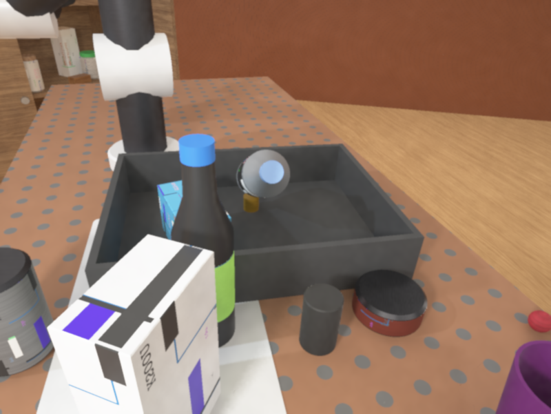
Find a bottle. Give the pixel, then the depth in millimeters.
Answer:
(263, 174), 511 millimeters

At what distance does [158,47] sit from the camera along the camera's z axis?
676mm

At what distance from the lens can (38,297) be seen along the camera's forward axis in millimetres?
393

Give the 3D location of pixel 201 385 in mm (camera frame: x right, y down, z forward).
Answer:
(-62, 150, 334)

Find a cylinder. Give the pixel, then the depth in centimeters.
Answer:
(251, 203), 65.5 centimeters

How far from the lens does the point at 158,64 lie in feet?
2.220

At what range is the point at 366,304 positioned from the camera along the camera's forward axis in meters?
0.458

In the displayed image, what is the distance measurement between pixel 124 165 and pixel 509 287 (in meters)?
0.610

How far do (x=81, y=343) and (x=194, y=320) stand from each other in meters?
0.082

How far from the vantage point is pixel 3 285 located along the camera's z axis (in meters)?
0.352

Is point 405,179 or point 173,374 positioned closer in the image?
point 173,374

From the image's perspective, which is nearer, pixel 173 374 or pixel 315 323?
pixel 173 374

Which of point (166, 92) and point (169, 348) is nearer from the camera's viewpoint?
point (169, 348)

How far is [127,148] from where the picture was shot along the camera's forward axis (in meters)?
0.757

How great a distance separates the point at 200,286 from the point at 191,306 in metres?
0.016

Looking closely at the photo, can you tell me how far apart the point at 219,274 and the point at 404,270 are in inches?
10.52

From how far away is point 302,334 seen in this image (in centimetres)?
43.2

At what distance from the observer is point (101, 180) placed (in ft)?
2.445

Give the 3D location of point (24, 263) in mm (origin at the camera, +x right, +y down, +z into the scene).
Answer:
(-237, 54, 375)

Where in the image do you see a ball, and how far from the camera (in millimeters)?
(540, 321), 464 millimeters
